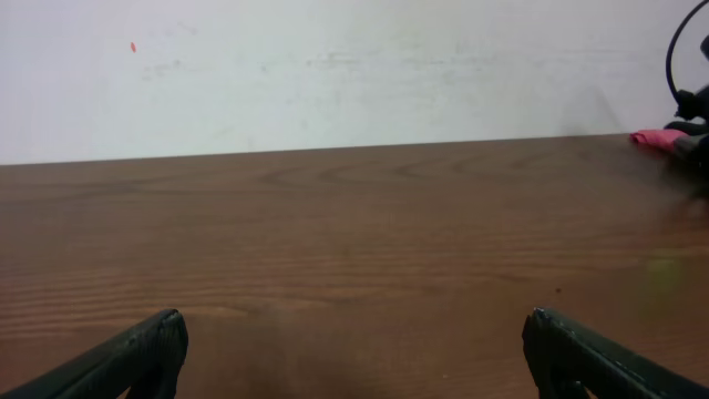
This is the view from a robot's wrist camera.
Input: I'd like the distance from the camera to the spot at pixel <38, 79>.
Output: The range from the camera to the spot at pixel <38, 79> is 499mm.
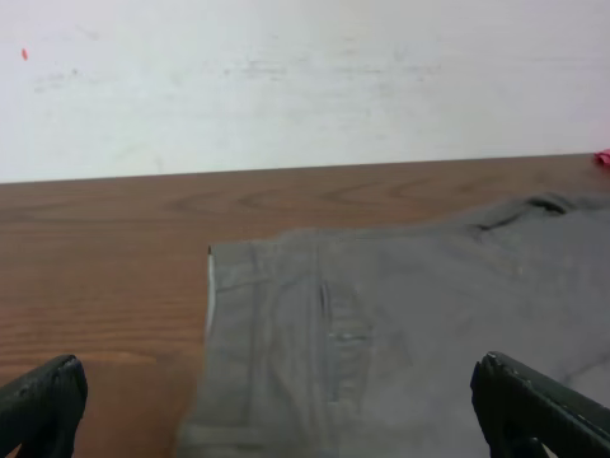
Input: I'd like the distance from the camera to the spot at pixel <376, 298>.
Output: The range from the camera to the spot at pixel <376, 298> is 378mm.
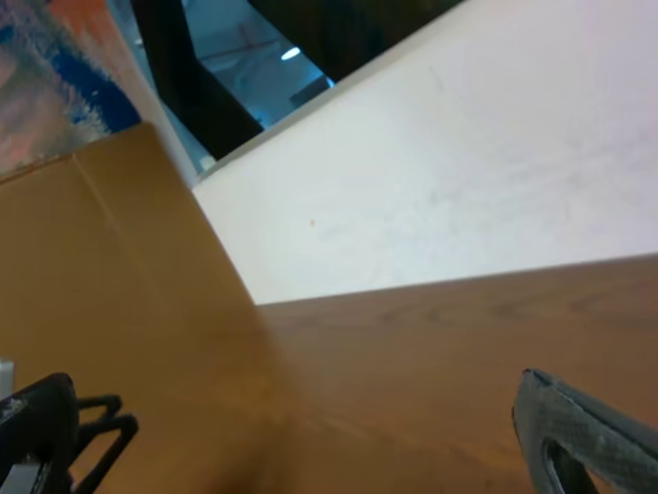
Input: I'd like the distance from the camera to the spot at pixel <524, 58>.
Output: The range from the camera to the spot at pixel <524, 58> is 539mm.
